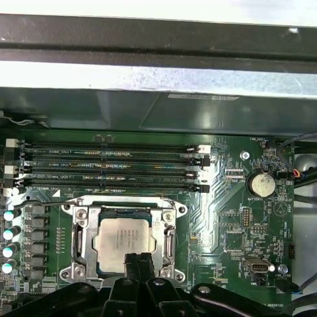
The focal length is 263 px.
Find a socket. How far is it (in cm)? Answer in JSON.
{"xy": [80, 241], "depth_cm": 21.1}
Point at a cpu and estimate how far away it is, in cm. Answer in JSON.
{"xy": [121, 240], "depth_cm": 21.0}
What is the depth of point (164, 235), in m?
0.213
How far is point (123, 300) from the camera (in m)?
0.095
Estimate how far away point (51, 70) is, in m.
0.067
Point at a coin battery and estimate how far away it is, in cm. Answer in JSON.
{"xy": [261, 184], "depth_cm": 21.6}
